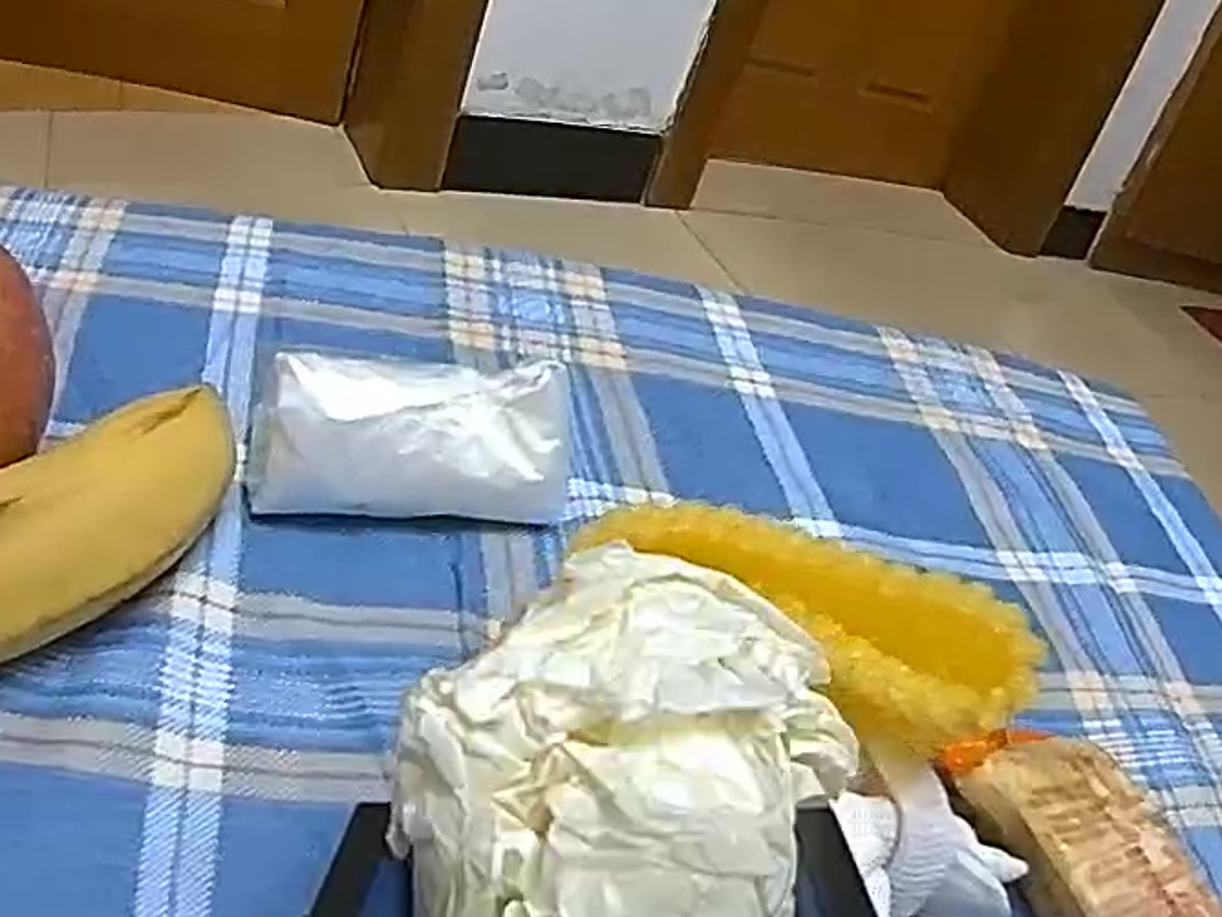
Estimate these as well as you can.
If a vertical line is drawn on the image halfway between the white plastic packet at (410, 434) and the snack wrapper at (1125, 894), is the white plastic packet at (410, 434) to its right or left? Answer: left
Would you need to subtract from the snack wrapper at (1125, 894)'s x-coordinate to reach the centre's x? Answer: yes
